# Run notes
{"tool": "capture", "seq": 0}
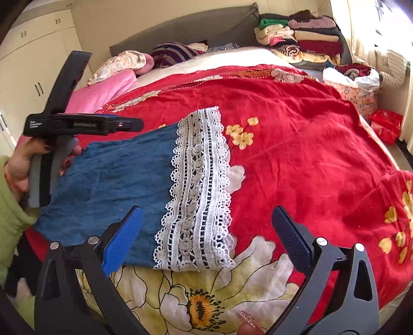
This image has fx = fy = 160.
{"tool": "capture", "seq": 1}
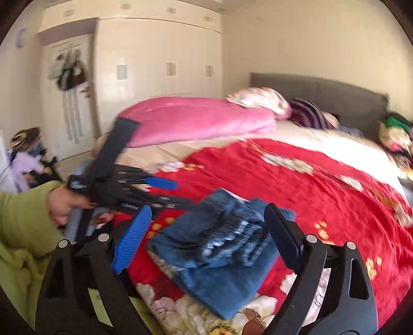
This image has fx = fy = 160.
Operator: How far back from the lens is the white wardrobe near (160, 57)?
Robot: 195.0 centimeters.
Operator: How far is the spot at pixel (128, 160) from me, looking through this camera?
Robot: 58.1 centimeters.
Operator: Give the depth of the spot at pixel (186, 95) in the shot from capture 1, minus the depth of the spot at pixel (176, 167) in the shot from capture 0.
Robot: 231.9 centimeters.
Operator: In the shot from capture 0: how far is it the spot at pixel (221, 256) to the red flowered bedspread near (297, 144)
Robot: 15.6 centimeters.
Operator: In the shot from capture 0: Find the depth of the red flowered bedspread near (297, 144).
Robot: 17.4 centimeters.
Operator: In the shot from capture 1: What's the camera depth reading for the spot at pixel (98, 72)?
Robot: 148.8 centimeters.
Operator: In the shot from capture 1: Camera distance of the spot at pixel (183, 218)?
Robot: 26.9 centimeters.
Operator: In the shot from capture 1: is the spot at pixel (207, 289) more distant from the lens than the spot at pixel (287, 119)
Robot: No.
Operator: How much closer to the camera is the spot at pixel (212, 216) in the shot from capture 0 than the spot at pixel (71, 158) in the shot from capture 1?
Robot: 180.4 centimeters.
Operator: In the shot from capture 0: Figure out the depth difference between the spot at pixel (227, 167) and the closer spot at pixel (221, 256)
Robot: 7.2 centimeters.
